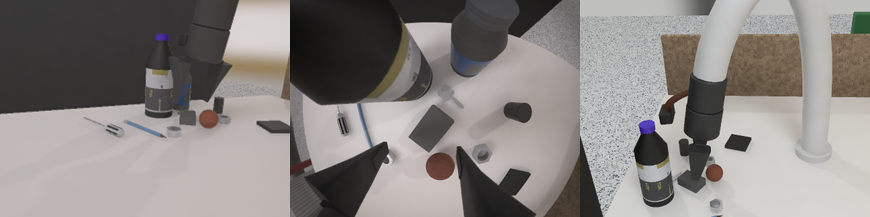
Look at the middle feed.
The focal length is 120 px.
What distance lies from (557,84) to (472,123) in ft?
0.648

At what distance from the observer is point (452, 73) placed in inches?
6.08

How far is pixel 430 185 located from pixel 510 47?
10.50 inches

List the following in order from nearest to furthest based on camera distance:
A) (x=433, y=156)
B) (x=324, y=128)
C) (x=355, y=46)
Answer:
(x=355, y=46) → (x=433, y=156) → (x=324, y=128)

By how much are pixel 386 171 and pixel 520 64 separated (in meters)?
0.294

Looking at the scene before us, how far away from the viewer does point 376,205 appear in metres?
0.198

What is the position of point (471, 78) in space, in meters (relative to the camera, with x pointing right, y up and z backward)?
(0.050, 0.041, -0.152)

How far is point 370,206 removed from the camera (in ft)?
0.666

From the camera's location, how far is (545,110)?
138 millimetres

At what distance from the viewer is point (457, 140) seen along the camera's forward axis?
16.0cm

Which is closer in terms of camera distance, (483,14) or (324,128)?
(483,14)

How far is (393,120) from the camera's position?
0.170m

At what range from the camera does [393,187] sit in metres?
0.182

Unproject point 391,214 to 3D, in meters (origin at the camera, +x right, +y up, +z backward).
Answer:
(-0.115, -0.270, -0.195)

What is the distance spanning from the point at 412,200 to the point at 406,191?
0.096ft

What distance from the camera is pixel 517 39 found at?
0.136 metres

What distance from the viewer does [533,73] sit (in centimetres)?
13.7

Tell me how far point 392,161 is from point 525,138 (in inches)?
8.71

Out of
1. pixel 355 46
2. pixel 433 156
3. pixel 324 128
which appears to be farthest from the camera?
pixel 324 128

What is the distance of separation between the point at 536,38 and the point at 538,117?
1451 millimetres

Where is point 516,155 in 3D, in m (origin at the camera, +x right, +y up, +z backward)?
(0.136, -0.080, -0.150)

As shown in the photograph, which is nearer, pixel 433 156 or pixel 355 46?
pixel 355 46
